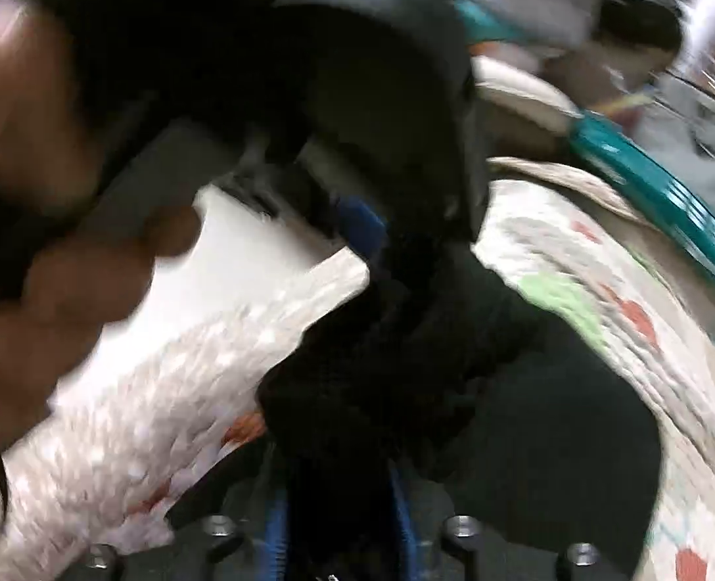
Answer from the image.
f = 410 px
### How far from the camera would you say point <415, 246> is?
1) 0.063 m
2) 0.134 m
2) 0.134 m

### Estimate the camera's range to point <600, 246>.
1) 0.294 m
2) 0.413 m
2) 0.413 m

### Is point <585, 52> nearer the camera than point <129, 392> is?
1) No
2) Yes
1) No

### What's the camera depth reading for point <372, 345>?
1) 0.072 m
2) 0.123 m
2) 0.123 m

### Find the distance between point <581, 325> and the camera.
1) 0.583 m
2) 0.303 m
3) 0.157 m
2) 0.303 m

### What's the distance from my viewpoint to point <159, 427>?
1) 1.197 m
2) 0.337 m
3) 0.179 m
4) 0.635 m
3) 0.179 m

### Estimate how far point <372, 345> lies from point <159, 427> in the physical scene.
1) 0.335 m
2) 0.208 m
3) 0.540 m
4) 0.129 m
4) 0.129 m

